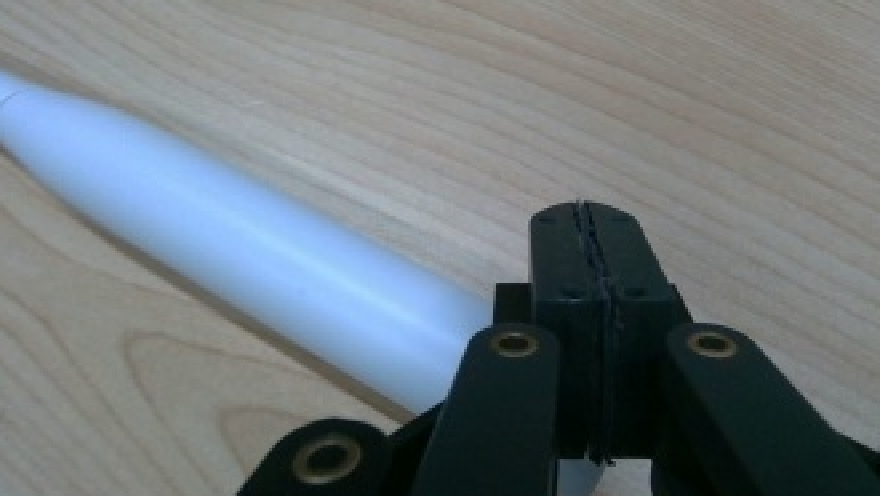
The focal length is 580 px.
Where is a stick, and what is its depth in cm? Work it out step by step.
Location: (236, 249)
Endpoints: (183, 275), (237, 171)
Span in pixels = sqrt((237 - 183)^2 + (275 - 171)^2) = 117 px
Actual span: about 2.6 cm
Distance from the camera = focal length * actual span / span in pixels = 580 * 2.6 / 117 = 12.9 cm
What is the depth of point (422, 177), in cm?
14.3
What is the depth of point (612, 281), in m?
0.080
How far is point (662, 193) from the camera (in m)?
0.143
